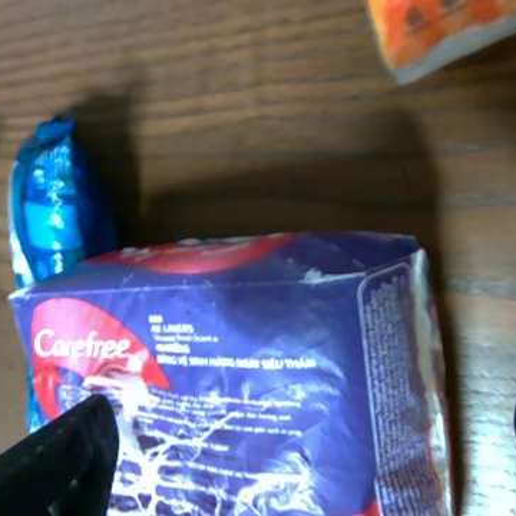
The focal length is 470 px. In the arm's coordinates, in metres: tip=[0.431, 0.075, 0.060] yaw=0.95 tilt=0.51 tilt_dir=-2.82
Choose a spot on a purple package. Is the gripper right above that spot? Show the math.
Purple package: pixel (254, 343)
Where the gripper would land: (333, 392)
Offset right in the image ≈ -0.021 m
Offset up in the image ≈ 0.009 m
Image right, in the arm's axes = (cos(yaw), sin(yaw)) = (cos(0.95), sin(0.95)) = (0.582, 0.813)
Image up, in the arm's axes = (-sin(yaw), cos(yaw)) = (-0.813, 0.582)
Move = offset right · image right + offset up · image up = -0.021 · (0.582, 0.813) + 0.009 · (-0.813, 0.582) = (-0.020, -0.012) m
Target = tip + move = (0.431, 0.075) + (-0.020, -0.012) = (0.411, 0.063) m
Distance to move = √((-0.020)² + (-0.012)²) = 0.023 m
Lined up (within 0.02 m)? 0.023 ≥ 0.02, so no
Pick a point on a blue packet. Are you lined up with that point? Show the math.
Blue packet: pixel (63, 224)
Where the gripper would land: (333, 392)
Offset right in the image ≈ -0.116 m
Offset up in the image ≈ 0.035 m
Image right, in the arm's axes = (cos(yaw), sin(yaw)) = (cos(0.95), sin(0.95)) = (0.582, 0.813)
Image up, in the arm's axes = (-sin(yaw), cos(yaw)) = (-0.813, 0.582)
Move = offset right · image right + offset up · image up = -0.116 · (0.582, 0.813) + 0.035 · (-0.813, 0.582) = (-0.096, -0.074) m
Target = tip + move = (0.431, 0.075) + (-0.096, -0.074) = (0.335, 0.001) m
Distance to move = √((-0.096)² + (-0.074)²) = 0.121 m
Lined up (within 0.02 m)? 0.121 ≥ 0.02, so no
